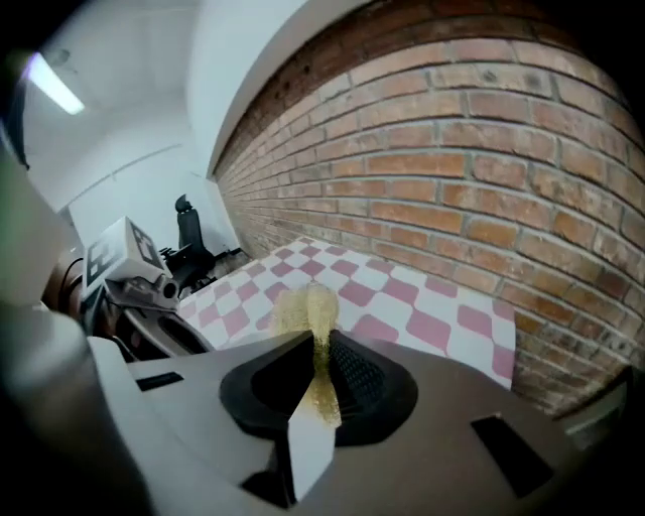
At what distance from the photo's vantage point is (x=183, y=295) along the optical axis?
1.771 metres

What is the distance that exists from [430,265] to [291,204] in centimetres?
62.6

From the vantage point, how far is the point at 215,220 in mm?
2319

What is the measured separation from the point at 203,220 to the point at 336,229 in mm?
2699

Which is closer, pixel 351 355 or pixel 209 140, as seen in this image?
pixel 351 355

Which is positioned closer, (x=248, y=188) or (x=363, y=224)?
(x=363, y=224)

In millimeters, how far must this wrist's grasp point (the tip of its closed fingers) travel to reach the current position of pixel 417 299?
307

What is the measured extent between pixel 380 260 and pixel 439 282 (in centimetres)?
18.5

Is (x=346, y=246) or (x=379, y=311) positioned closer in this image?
(x=379, y=311)

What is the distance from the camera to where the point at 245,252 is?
2.475 meters

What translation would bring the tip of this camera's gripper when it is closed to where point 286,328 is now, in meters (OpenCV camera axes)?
(-0.021, 0.005, 0.008)

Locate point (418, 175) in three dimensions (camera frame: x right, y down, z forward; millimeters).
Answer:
(214, -177, 277)

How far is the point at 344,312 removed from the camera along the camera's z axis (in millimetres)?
322

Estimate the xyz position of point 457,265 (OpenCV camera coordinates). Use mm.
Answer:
(324, 21, 291)

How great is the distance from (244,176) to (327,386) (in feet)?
4.292

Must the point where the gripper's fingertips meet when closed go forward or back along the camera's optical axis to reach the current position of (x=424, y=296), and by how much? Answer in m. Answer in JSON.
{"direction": "forward", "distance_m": 0.202}

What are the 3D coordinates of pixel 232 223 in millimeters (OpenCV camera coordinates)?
(-1502, -566, 2335)

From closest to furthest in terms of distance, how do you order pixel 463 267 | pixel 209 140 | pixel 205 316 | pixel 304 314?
pixel 304 314 < pixel 463 267 < pixel 205 316 < pixel 209 140

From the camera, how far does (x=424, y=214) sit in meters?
0.307

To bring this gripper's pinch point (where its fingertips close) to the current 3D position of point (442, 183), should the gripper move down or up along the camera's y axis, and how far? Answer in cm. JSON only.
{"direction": "up", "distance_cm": 20.4}

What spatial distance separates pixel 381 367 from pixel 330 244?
1.875ft

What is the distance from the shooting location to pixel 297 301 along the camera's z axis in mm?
117

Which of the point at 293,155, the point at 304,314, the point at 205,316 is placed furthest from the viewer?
the point at 293,155

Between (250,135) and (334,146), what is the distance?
2.139 feet

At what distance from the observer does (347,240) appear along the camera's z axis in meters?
0.543

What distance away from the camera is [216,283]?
0.507 m

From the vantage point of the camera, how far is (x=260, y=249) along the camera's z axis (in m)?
1.561
